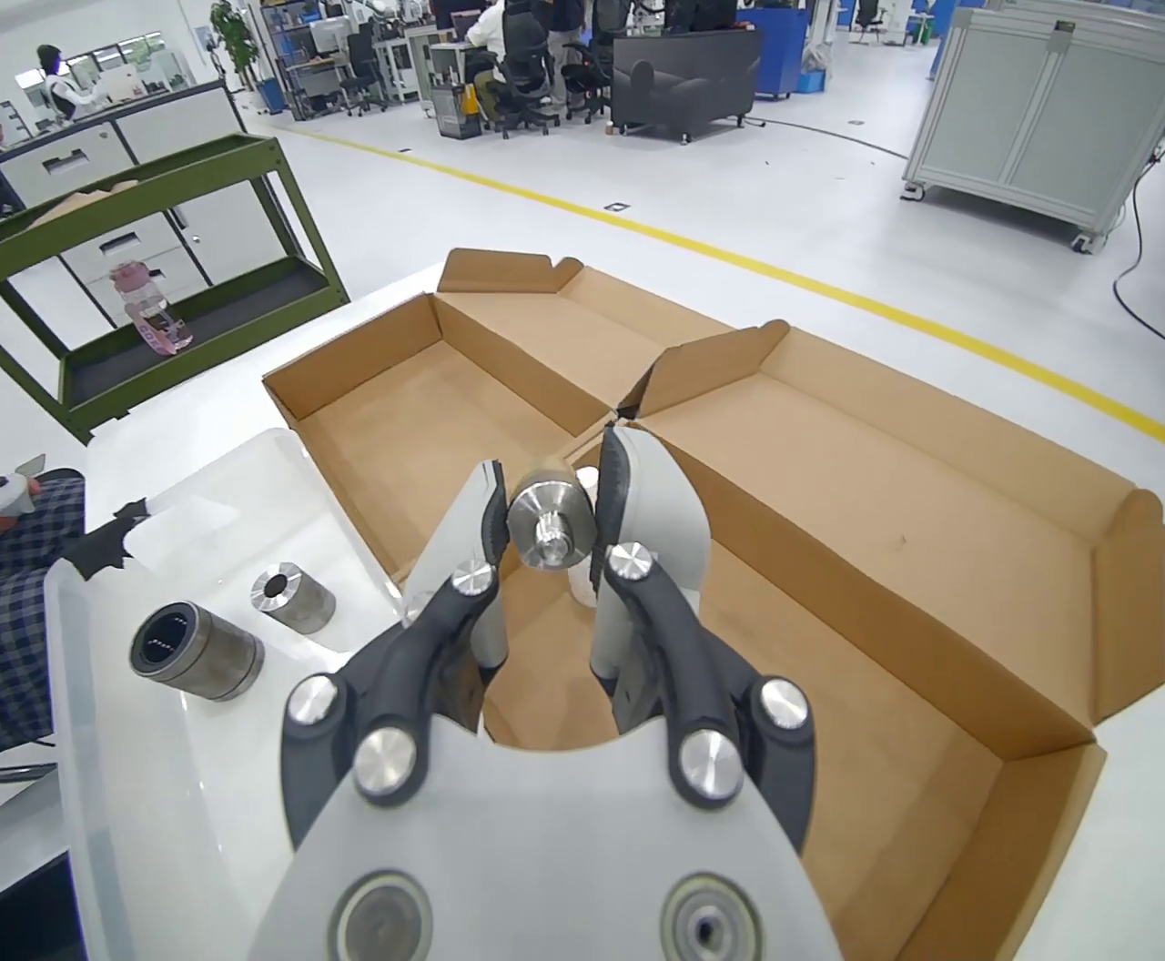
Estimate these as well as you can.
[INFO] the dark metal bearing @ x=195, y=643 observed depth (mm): 270
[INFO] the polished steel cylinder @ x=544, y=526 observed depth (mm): 110
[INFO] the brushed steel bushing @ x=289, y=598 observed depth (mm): 303
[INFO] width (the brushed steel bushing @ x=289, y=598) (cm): 4
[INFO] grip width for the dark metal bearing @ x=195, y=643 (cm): 5
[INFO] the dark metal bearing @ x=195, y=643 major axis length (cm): 8
